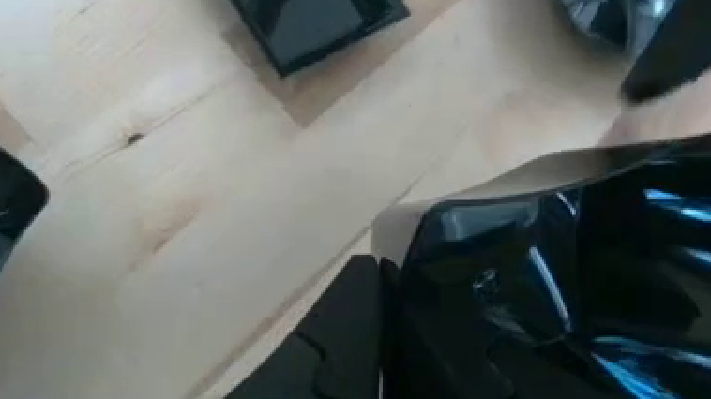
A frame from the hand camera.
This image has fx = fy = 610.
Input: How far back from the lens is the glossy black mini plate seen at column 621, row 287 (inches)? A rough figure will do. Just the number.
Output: 4
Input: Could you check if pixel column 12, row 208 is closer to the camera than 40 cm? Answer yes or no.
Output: Yes.
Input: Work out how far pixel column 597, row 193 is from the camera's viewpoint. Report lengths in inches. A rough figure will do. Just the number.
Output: 4
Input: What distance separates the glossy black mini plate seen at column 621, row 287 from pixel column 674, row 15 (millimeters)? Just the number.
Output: 48
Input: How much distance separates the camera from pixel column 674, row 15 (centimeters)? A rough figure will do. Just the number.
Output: 10
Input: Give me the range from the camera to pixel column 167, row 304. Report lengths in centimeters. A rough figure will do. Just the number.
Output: 19
